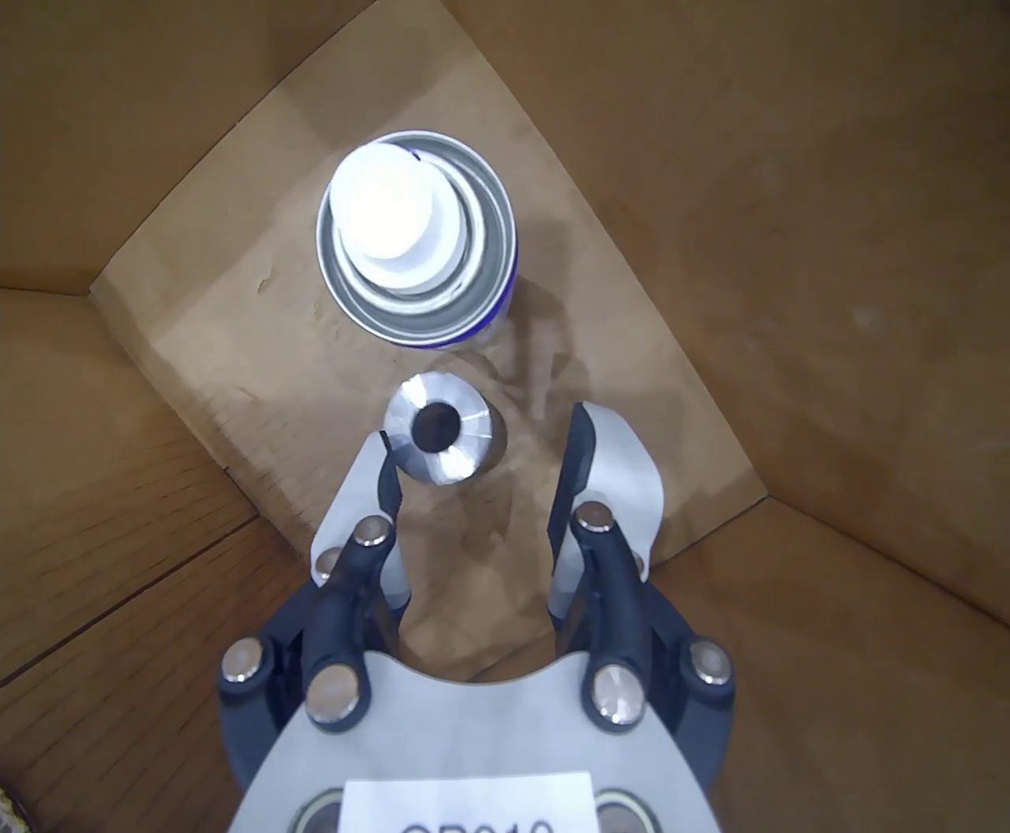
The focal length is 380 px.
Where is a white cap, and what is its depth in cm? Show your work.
Pixel: (394, 241)
Edges: (344, 159), (448, 276)
Size in pixels = sqrt((448 - 344)**2 + (276 - 159)**2) = 157 px
True size ~ 3.1 cm
Depth = focal length * true size / size in pixels = 380 * 3.1 / 157 = 7.5 cm
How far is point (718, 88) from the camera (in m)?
0.072
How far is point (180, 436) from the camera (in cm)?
18.6
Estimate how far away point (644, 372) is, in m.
0.179
